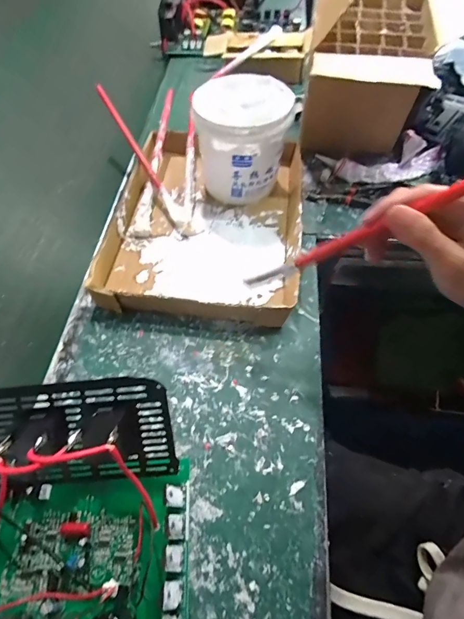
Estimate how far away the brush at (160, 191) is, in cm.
51.7
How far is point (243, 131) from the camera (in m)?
0.43
